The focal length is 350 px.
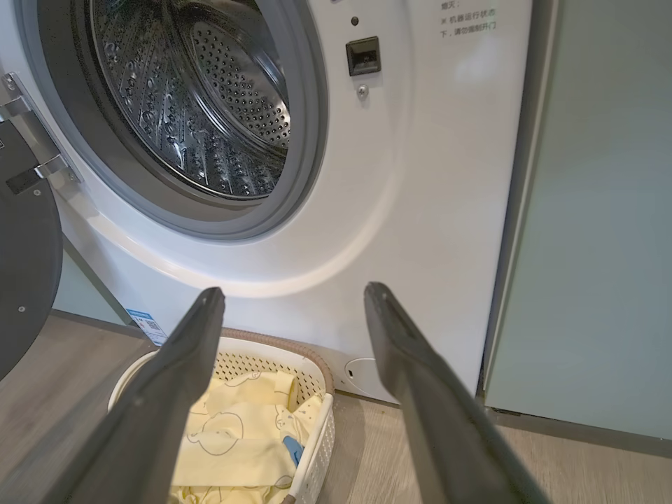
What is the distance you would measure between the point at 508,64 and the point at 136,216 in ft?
1.38

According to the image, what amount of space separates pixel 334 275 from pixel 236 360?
261mm

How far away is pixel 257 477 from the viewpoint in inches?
14.88

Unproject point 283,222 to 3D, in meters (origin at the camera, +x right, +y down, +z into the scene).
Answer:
(-0.055, -0.029, 0.354)

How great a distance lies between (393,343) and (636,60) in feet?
0.67

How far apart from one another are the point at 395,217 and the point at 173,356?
0.769 feet

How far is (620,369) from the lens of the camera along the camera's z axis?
0.33 meters

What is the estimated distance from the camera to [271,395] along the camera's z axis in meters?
0.47

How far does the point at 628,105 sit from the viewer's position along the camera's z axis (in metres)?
0.19

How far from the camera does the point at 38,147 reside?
0.36 m

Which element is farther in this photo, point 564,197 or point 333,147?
point 333,147

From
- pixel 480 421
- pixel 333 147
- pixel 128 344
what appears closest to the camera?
pixel 480 421

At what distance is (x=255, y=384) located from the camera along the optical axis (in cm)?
47.7

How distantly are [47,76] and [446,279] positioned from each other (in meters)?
0.45

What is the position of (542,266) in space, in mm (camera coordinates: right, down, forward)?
(156, 11, 276)

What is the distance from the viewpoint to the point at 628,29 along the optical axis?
0.560 ft

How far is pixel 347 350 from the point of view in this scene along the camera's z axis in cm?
43.8

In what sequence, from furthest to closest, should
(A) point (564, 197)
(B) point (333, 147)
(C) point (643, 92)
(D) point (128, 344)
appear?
1. (D) point (128, 344)
2. (B) point (333, 147)
3. (A) point (564, 197)
4. (C) point (643, 92)

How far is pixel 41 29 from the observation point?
28.0cm

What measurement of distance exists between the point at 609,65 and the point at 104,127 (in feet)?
1.51

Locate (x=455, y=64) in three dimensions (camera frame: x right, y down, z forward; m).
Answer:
(0.068, -0.106, 0.201)

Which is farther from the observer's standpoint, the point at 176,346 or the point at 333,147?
the point at 333,147

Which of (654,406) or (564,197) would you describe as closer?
(564,197)
